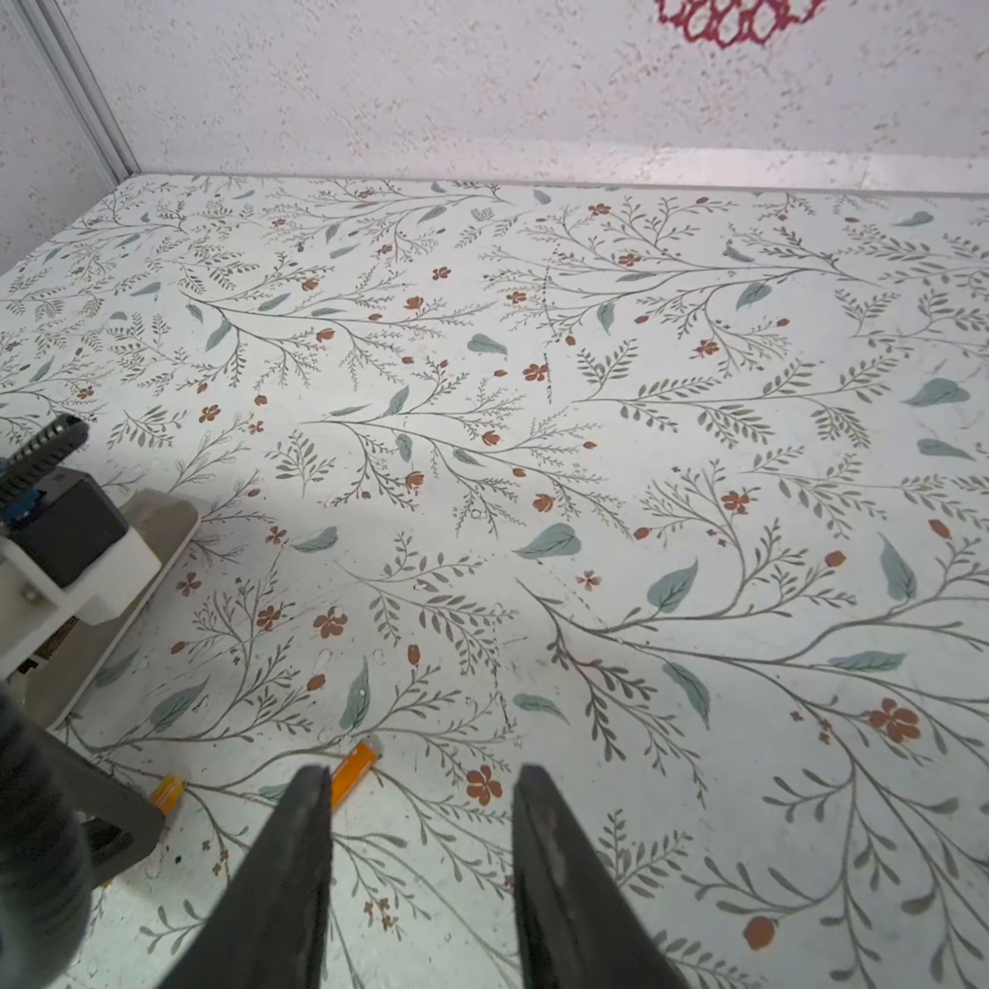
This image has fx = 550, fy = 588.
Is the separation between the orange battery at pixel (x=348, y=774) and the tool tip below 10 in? yes
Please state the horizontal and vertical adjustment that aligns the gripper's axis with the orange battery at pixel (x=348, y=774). 1.1 in to the left, 4.9 in down
